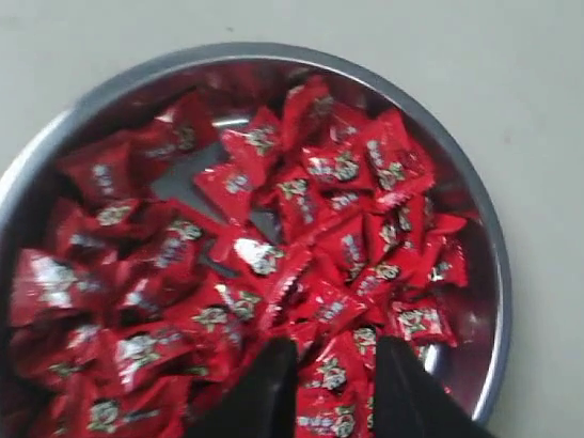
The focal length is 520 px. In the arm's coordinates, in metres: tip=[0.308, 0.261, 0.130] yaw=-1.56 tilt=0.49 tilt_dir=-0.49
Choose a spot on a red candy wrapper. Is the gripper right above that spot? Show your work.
Red candy wrapper: at (182, 130)
Where the gripper would land: (263, 319)
Gap right in the picture ≈ -0.039 m
Gap up in the picture ≈ 0.086 m
Picture right, in the arm's axes = (cos(yaw), sin(yaw)) = (cos(-1.56), sin(-1.56)) = (0.011, -1.000)
Picture up, in the arm's axes = (-sin(yaw), cos(yaw)) = (1.000, 0.011)
Move = gap right × picture right + gap up × picture up = -0.039 × (0.011, -1.000) + 0.086 × (1.000, 0.011) = (0.086, 0.040) m
New position = tip + move = (0.308, 0.261) + (0.086, 0.040) = (0.394, 0.301) m
Distance to move = √(0.086² + 0.040²) = 0.095 m
Lined up (within 0.02 m)? 0.095 ≥ 0.02, so no
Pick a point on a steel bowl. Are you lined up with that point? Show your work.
Steel bowl: at (250, 74)
Where the gripper would land: (263, 319)
Gap right in the picture ≈ -0.010 m
Gap up in the picture ≈ 0.114 m
Picture right, in the arm's axes = (cos(yaw), sin(yaw)) = (cos(-1.56), sin(-1.56)) = (0.011, -1.000)
Picture up, in the arm's axes = (-sin(yaw), cos(yaw)) = (1.000, 0.011)
Move = gap right × picture right + gap up × picture up = -0.010 × (0.011, -1.000) + 0.114 × (1.000, 0.011) = (0.114, 0.011) m
New position = tip + move = (0.308, 0.261) + (0.114, 0.011) = (0.422, 0.272) m
Distance to move = √(0.114² + 0.011²) = 0.115 m
Lined up (within 0.02 m)? 0.115 ≥ 0.02, so no
